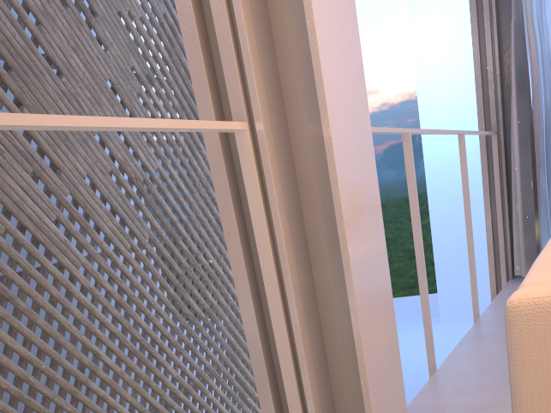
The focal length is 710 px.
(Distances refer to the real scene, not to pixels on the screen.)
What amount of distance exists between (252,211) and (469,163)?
820 centimetres

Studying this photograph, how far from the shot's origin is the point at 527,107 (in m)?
2.43

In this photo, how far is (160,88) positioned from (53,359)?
177 centimetres

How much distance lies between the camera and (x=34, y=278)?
9.22 feet

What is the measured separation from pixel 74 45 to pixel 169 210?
0.84 meters

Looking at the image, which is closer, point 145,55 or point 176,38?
point 145,55

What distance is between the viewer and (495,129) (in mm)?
2585

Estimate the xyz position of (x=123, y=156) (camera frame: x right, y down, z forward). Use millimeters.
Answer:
(-691, -199, 3635)

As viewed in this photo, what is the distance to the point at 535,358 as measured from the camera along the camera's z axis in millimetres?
291

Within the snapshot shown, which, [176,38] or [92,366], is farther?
[176,38]

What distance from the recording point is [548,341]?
0.29 metres

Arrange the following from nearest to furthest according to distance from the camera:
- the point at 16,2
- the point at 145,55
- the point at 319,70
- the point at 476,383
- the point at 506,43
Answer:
1. the point at 319,70
2. the point at 476,383
3. the point at 506,43
4. the point at 16,2
5. the point at 145,55

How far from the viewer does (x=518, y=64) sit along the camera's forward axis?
245 centimetres

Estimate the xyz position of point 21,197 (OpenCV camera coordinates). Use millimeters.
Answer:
(-924, -14, 2863)

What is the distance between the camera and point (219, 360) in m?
4.28

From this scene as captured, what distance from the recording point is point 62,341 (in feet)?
9.32

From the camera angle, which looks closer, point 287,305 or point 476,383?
point 287,305

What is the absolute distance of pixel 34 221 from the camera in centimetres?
289

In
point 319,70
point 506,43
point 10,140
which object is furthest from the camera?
point 10,140

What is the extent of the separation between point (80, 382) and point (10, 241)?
1729mm

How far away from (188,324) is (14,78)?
1508mm

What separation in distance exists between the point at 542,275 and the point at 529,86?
7.57 ft

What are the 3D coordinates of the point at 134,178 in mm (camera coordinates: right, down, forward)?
(-660, -107, 3674)
